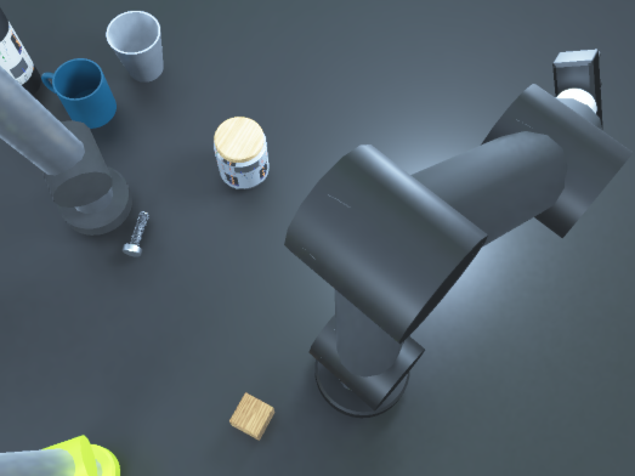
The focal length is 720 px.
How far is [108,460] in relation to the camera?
103.2 cm

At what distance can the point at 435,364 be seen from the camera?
112.1 cm

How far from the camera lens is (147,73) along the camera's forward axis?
4.219 feet

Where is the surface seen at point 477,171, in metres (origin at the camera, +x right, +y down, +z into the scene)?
(0.136, -0.056, 0.608)

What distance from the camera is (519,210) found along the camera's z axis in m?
0.630

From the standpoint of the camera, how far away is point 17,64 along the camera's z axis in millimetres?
1225

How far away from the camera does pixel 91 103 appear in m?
1.214

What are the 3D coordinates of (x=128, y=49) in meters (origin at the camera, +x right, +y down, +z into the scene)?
(-0.341, -0.340, 1.305)

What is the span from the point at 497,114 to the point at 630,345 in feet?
1.500

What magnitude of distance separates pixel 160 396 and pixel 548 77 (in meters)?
0.884

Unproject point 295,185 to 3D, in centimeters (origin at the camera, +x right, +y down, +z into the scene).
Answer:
(-3.7, -9.1, 123.7)

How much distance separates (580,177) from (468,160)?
0.423 ft

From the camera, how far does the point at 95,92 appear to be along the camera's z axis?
1.200 m

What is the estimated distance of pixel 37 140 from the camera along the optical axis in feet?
3.121

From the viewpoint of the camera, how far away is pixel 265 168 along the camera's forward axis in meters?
1.207
